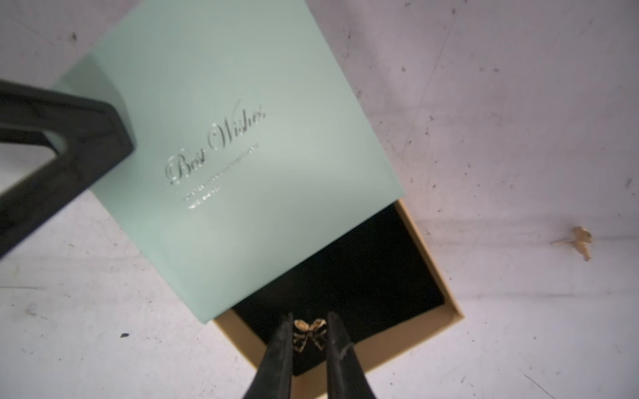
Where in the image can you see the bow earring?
(311,333)

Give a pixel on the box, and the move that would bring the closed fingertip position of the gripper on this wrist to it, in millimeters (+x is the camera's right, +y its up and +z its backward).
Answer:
[242,138], offset (-25, 70, 18)

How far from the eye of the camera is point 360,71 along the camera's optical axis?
10.2cm

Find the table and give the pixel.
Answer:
(501, 103)

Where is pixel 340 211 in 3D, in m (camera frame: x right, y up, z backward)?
(0.010, -0.004, -0.081)

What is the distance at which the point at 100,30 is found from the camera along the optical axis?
0.098m

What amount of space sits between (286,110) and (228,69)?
0.022 metres

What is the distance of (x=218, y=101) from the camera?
0.245 feet

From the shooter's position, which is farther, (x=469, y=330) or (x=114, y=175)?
(x=469, y=330)

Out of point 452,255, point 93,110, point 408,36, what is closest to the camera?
point 93,110

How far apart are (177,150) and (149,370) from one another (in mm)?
136

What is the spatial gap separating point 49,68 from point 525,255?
0.249 m

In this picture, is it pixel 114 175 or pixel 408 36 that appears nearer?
pixel 114 175

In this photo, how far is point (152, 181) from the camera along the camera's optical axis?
0.078 meters

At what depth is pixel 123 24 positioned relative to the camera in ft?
0.230

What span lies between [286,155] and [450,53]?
0.089 meters

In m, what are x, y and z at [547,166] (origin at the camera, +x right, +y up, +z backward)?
(0.117, 0.015, -0.111)

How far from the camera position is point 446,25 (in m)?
0.099

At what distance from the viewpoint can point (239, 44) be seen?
0.072 metres

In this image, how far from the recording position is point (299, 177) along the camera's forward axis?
0.079 meters
